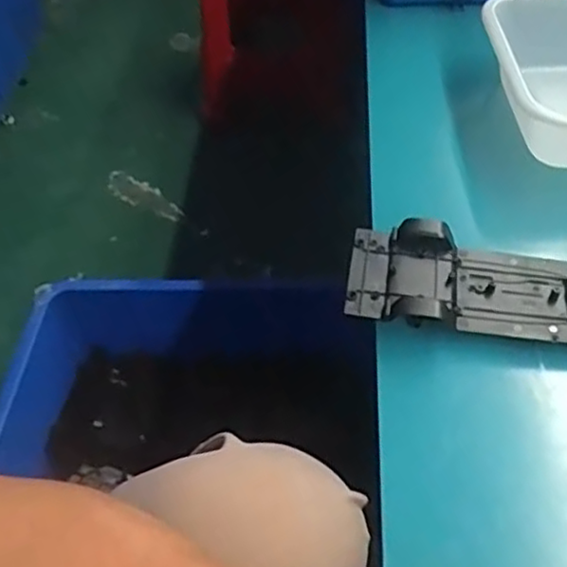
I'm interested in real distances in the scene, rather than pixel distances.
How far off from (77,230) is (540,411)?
124.0 cm

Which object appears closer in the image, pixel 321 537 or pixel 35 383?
pixel 321 537

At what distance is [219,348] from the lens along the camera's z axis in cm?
106.4

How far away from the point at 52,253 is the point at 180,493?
48.59 inches

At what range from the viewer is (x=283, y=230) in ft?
4.502

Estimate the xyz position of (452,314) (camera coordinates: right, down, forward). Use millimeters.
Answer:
(100, 18, 394)

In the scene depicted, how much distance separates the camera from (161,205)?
150.1 cm

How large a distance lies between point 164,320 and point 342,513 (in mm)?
729

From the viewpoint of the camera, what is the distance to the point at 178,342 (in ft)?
3.438

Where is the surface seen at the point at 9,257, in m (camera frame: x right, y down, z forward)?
(-0.564, -0.057, 1.483)

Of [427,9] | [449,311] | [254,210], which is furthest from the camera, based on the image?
[254,210]

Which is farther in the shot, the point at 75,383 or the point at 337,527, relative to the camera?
the point at 75,383

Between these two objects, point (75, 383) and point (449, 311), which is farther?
point (75, 383)

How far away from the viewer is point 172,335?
1.043 meters

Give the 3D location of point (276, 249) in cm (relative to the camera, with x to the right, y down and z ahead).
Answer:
(-1.2, -7.0, 139.5)

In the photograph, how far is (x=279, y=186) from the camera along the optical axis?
1.330 m

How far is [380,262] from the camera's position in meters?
0.413

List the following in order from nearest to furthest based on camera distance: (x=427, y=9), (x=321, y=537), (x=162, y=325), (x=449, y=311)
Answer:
(x=321, y=537) → (x=449, y=311) → (x=427, y=9) → (x=162, y=325)

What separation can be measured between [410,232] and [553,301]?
9.7 centimetres

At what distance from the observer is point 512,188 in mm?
564

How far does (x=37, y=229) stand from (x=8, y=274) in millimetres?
108

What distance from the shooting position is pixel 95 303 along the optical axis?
1009 mm

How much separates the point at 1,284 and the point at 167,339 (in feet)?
1.933
